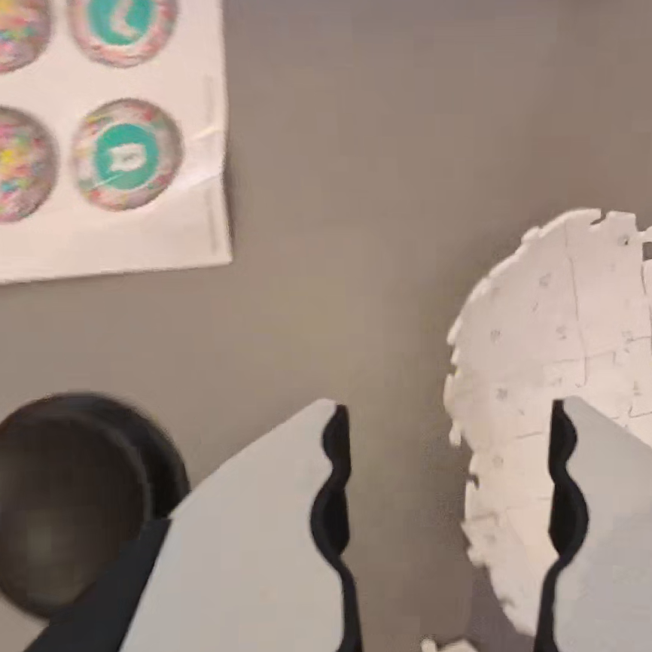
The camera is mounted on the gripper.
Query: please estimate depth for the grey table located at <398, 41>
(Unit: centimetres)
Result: Roughly 26.2 centimetres.
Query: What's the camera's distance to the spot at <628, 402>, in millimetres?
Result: 187 millimetres, roughly.
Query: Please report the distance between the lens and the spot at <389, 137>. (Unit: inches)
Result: Somewhere near 10.1 inches.
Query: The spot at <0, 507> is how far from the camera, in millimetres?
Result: About 251 millimetres from the camera.
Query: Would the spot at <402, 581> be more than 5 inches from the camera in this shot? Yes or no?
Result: Yes.
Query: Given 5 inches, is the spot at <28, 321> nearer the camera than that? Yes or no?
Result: No.
